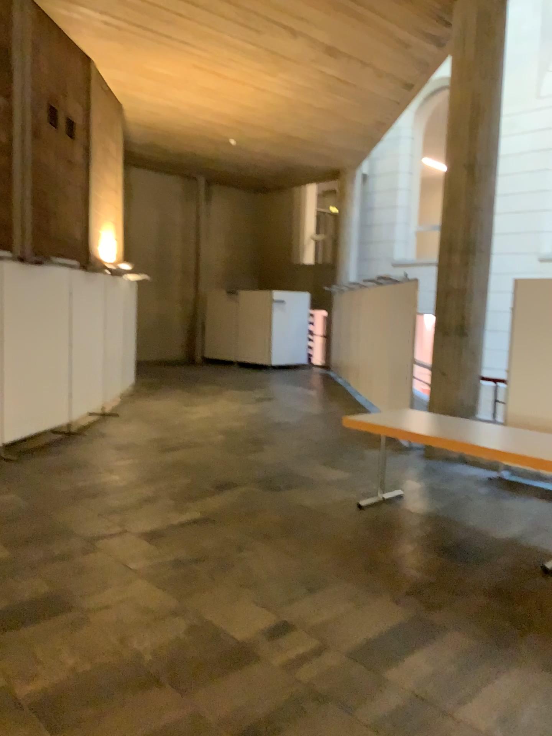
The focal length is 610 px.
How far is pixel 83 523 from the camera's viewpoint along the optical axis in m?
4.32

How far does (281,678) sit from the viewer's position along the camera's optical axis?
8.66ft

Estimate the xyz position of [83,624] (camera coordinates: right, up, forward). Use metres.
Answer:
(-0.94, -1.30, 3.02)

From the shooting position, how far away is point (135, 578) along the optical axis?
3535 mm

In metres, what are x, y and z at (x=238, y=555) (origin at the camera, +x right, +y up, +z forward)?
(-0.23, -1.24, 3.90)

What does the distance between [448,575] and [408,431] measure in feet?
3.76

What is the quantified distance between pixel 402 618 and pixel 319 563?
741 mm

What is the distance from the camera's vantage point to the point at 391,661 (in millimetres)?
2801

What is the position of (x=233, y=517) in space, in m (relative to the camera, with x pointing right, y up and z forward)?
(-0.31, -1.17, 4.54)

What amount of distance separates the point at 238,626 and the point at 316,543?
3.92 feet

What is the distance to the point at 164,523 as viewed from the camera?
438 centimetres

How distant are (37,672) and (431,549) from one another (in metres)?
2.58

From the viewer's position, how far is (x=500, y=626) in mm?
3154

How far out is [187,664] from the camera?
271cm

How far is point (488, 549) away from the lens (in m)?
4.20

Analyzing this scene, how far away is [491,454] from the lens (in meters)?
4.04
